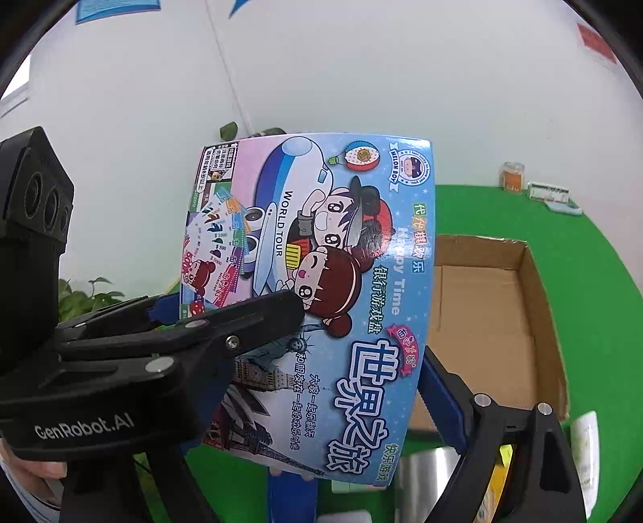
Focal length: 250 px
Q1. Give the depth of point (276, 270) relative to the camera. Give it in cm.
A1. About 11.2 centimeters.

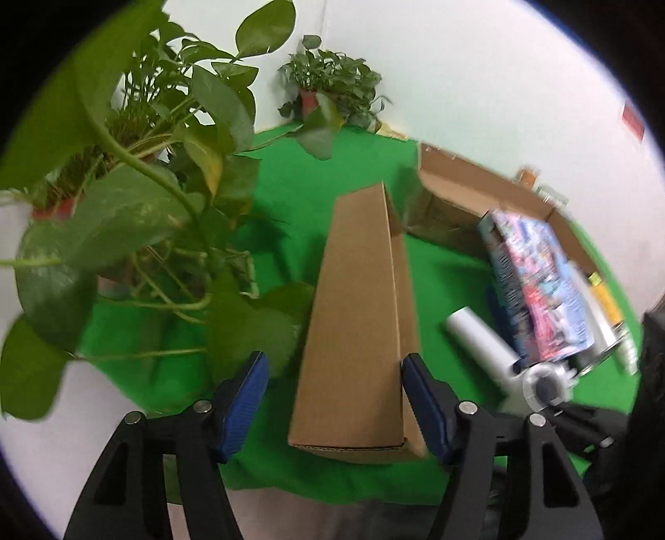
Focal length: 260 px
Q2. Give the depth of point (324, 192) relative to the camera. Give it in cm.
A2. About 41.0 centimeters.

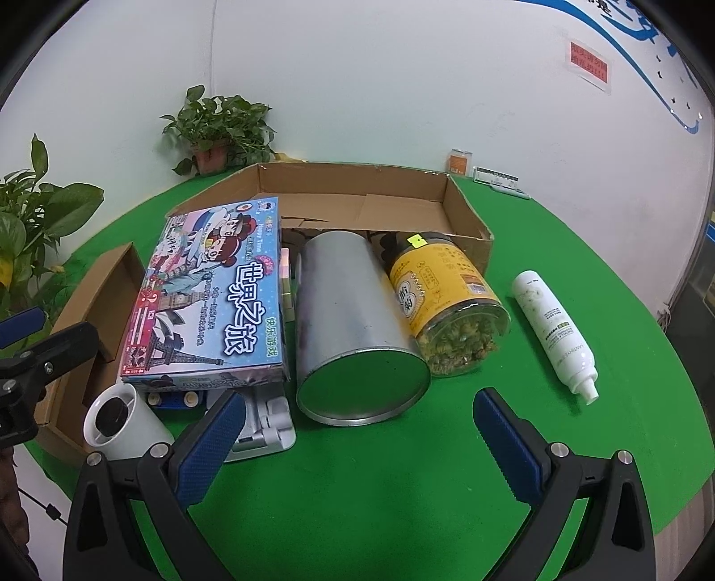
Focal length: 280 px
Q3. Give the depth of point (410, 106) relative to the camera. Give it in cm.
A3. About 86.0 centimeters.

